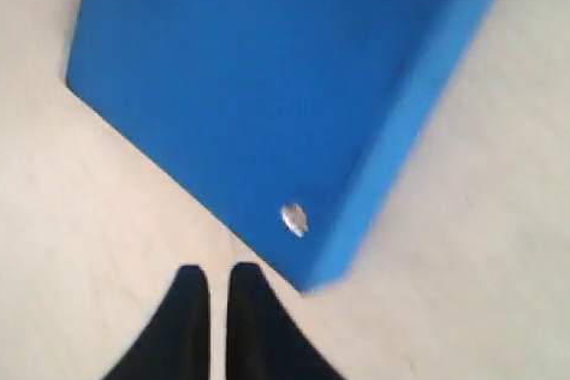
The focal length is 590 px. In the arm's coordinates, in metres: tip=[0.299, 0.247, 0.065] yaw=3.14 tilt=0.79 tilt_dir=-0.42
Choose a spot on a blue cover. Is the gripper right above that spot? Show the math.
Blue cover: pixel (274, 33)
Where the gripper would land: (371, 253)
Offset right in the picture ≈ -0.023 m
Offset up in the picture ≈ 0.062 m
Picture right, in the arm's axes = (cos(yaw), sin(yaw)) = (cos(3.14), sin(3.14)) = (-1.000, 0.002)
Picture up, in the arm's axes = (-sin(yaw), cos(yaw)) = (-0.002, -1.000)
Move = offset right * picture right + offset up * picture up = -0.023 * (-1.000, 0.002) + 0.062 * (-0.002, -1.000) = (0.023, -0.062) m
Target = tip + move = (0.299, 0.247) + (0.023, -0.062) = (0.322, 0.185) m
Distance to move = sqrt(0.023^2 + (-0.062)^2) = 0.066 m
Lined up (within 0.02 m)? 0.066 >= 0.02, so no
